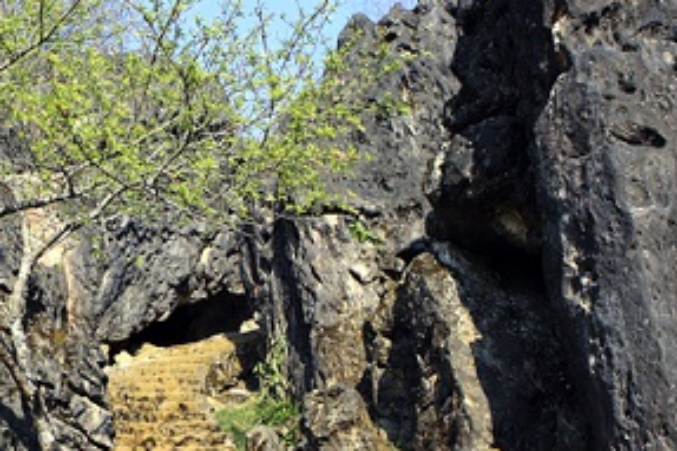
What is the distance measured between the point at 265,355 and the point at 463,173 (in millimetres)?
5845

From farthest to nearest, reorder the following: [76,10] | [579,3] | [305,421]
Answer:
[305,421], [579,3], [76,10]

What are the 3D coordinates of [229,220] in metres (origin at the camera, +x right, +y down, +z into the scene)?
(-1.06, -0.05, 9.98)

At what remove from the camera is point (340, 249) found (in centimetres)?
1404

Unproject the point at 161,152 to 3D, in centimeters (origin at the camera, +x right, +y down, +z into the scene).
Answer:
(-158, -66, 916)

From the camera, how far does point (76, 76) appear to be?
364 inches

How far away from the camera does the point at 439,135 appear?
15.0 m

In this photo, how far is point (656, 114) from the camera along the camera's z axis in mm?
9571

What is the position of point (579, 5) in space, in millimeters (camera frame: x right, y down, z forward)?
(2067, -1913, 9999)

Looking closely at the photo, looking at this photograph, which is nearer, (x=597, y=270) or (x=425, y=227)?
(x=597, y=270)

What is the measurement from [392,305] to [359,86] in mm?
2790

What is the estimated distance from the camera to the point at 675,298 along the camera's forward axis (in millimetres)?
8929

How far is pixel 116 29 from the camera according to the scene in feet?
29.7

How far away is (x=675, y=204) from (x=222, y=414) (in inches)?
320

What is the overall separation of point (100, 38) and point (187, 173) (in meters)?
1.49

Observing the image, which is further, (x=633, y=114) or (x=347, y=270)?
(x=347, y=270)

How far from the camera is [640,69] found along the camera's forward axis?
9.76 m

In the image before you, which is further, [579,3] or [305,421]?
[305,421]

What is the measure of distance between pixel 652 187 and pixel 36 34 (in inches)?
205

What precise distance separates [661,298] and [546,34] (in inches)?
107

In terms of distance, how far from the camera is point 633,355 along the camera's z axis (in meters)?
8.84

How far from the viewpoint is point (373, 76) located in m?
12.7

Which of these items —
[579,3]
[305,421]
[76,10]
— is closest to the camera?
[76,10]
